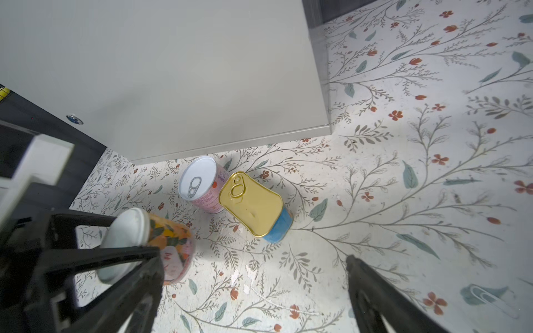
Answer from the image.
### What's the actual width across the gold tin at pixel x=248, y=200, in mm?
51

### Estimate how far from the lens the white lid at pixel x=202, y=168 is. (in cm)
30.6

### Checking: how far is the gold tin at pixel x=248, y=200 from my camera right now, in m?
0.248

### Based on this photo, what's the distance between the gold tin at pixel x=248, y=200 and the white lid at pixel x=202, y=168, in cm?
10.4

